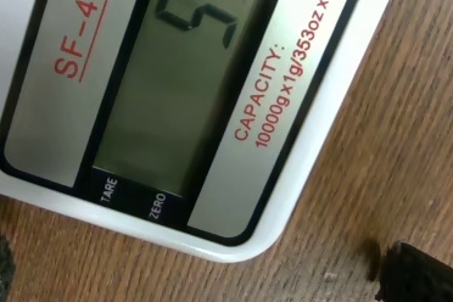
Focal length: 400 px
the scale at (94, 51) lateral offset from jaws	0.020 m left.
